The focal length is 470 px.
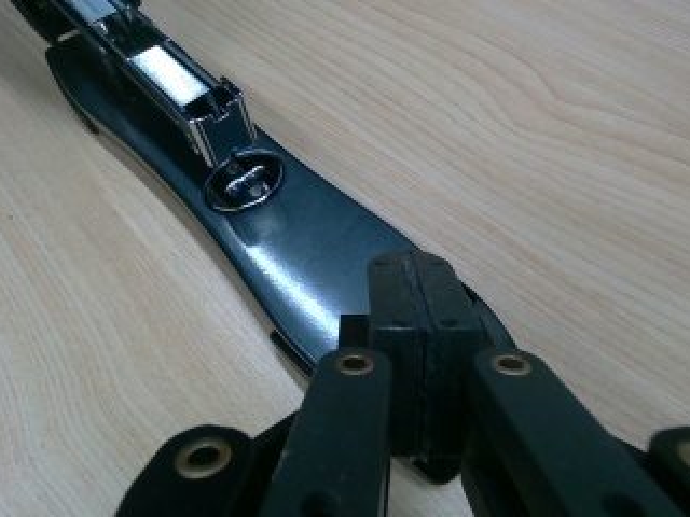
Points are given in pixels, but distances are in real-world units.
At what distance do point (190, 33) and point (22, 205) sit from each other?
0.118m

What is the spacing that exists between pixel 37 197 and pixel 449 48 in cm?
18.7

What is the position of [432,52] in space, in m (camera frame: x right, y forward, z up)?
(0.041, 0.216, 0.096)

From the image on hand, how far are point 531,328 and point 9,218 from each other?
0.194 m

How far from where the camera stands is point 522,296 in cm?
14.7

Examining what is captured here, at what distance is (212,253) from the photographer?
0.166 meters

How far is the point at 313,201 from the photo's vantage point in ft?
0.515

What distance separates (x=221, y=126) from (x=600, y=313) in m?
0.130

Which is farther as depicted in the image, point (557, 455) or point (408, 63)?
point (408, 63)

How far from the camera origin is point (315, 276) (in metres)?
0.143

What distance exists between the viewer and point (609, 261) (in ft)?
0.493

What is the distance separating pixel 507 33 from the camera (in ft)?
0.719

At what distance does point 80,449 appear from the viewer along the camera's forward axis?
0.442 ft

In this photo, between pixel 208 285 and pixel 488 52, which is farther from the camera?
pixel 488 52

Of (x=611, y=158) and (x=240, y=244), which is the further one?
(x=611, y=158)

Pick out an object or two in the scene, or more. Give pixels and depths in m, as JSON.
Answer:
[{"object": "chrome staple channel", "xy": [173, 91], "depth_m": 0.149}, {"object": "small oval anvil", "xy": [244, 182], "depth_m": 0.160}]

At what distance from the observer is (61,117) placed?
8.39 inches

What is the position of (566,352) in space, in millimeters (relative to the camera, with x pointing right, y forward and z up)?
(66, 136, -28)
